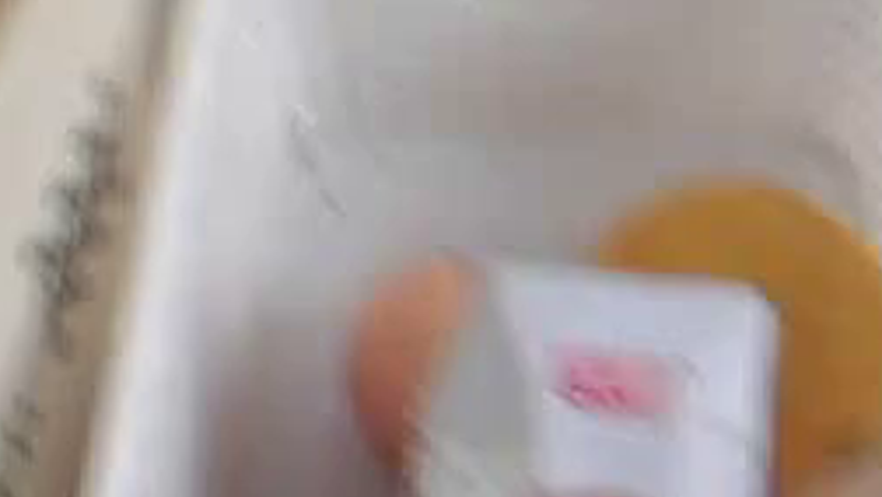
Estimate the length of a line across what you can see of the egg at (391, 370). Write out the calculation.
Real size: about 3.9 cm
Opposite edges: (365, 436), (438, 258)
Size in the image = sqrt((438 - 365)^2 + (436 - 258)^2) = 192 px
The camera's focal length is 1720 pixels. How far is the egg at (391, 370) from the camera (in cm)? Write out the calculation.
Distance = focal length * real size / size in the image = 1720 * 3.9 / 192 = 34.9 cm
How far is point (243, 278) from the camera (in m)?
0.348
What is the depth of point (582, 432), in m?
0.250
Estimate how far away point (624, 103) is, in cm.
38.2
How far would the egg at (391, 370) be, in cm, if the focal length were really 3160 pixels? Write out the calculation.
Distance = focal length * real size / size in the image = 3160 * 3.9 / 192 = 64.2 cm
